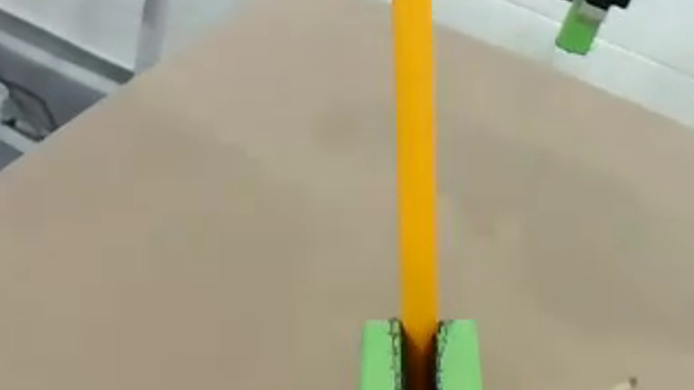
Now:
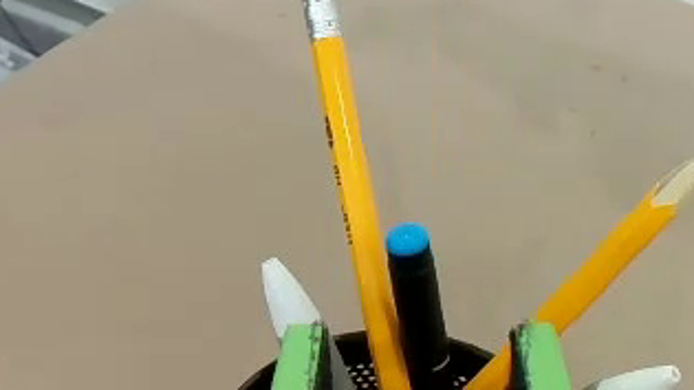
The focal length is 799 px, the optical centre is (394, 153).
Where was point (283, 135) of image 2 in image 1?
[250, 239]
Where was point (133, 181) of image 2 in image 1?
[118, 280]
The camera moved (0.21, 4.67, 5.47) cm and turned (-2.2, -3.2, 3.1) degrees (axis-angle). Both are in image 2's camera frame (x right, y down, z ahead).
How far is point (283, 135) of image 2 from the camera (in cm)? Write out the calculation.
Match in image 1: (250, 239)
Lens distortion: small
Without the rotation = (250, 239) rotated by (2.2, 3.2, -3.1) degrees = (300, 214)
Shift in y = 214 - 135 = 79 px
Pixels from centre = 214 - 153 = 61 px
Depth = (focal length · move down - pixels from centre · move ahead) / shift = (799 · 4.67 - 61 · 5.47) / 79 = (3731.33 - 333.67) / 79 = 3397.66 / 79 = 43.0 cm
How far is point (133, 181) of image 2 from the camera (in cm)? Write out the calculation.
Match in image 1: (118, 280)
Lens distortion: too large to triangulate
Depth ≈ 36.8 cm
